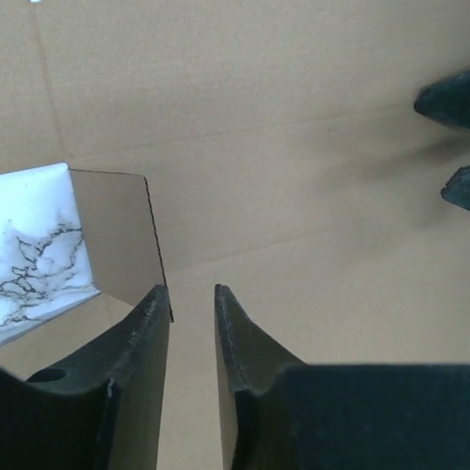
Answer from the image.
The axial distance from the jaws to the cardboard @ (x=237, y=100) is 9.7 centimetres.
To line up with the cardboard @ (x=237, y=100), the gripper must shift right.
